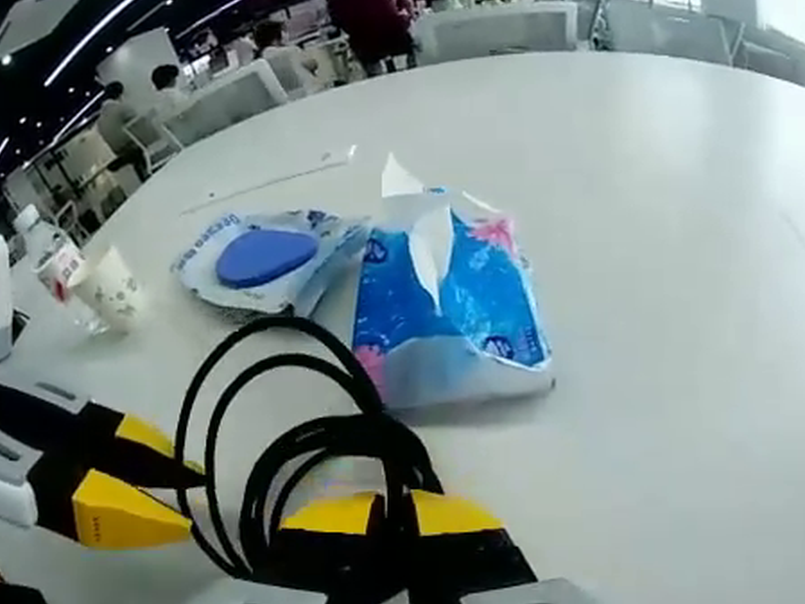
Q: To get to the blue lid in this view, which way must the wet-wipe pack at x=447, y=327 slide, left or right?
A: Left
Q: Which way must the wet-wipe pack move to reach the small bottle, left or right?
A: Left
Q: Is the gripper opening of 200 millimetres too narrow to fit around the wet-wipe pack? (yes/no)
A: No
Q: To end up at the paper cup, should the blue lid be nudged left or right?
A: Left
